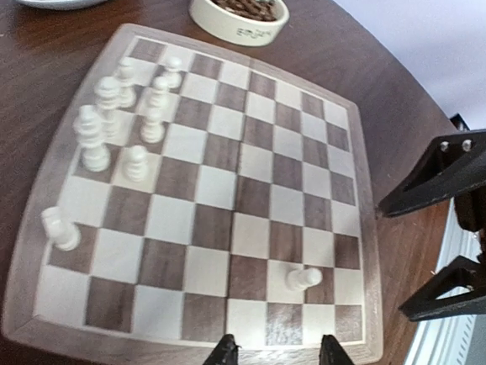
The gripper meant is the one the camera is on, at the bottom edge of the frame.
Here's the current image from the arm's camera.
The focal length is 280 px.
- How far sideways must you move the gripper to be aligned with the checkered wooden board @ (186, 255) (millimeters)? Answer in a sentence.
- The horizontal offset in the image from the tool tip to the checkered wooden board @ (186, 255) is 60 mm left.
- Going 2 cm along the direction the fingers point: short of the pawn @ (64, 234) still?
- Yes.
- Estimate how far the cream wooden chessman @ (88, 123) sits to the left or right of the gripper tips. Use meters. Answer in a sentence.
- Centering the tool tip on the cream wooden chessman @ (88, 123) calls for a sideways translation of 0.10 m left.
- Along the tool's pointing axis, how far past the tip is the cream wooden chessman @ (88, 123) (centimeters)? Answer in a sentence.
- Projected onto the approach axis, the distance from the fingertips to the cream wooden chessman @ (88, 123) comes to 7 cm.
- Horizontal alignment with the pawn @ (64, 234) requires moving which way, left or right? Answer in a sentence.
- Relative to the end effector, the pawn @ (64, 234) falls on the left.
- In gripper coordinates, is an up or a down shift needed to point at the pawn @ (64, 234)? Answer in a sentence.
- For pointing at the pawn @ (64, 234), the required vertical shift in the gripper's frame is up.
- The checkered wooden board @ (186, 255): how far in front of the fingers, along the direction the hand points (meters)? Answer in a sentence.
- The gripper's remaining advance to be level with the checkered wooden board @ (186, 255) is 0.08 m.
